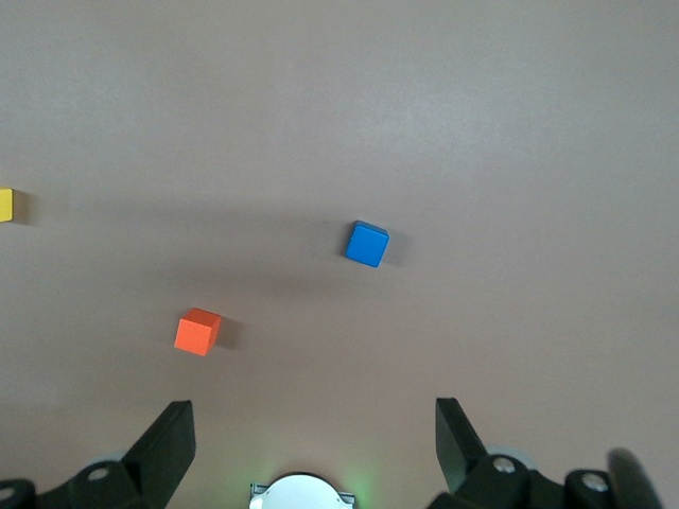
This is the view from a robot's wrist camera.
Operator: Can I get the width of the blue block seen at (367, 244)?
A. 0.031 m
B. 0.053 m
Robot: B
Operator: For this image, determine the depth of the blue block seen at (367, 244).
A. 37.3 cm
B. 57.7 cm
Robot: B
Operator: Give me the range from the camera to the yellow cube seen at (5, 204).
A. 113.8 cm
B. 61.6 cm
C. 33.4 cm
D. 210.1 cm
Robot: B
